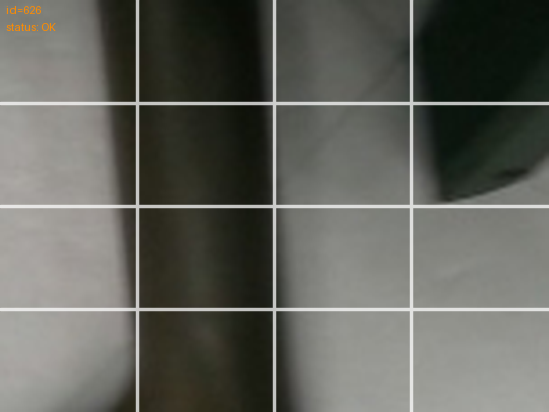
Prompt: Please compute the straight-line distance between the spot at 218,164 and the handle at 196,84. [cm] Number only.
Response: 1.0

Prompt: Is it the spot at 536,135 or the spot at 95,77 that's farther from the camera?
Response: spot at 95,77

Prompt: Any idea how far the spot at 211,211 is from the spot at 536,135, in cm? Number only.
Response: 3.6

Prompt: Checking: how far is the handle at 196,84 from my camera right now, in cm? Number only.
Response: 8.7

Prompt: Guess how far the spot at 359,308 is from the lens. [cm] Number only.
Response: 10.6

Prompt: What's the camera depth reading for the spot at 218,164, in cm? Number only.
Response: 9.2

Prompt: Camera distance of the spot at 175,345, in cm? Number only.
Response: 9.4

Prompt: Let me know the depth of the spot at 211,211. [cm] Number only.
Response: 9.2

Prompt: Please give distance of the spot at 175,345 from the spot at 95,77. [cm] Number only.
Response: 3.5

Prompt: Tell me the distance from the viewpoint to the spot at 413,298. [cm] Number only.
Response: 10.7

